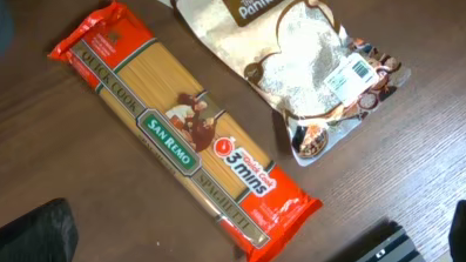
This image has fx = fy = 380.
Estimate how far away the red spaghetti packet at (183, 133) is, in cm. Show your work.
Real span ≈ 31.1 cm
Endpoints: (78, 28), (289, 240)
Span in pixels = √((289 - 78)² + (240 - 28)²) = 299 px
Depth = focal length × real span / span in pixels = 380 × 31.1 / 299 = 39.5 cm
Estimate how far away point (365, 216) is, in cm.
42.3
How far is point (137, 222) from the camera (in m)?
0.404
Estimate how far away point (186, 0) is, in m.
0.416
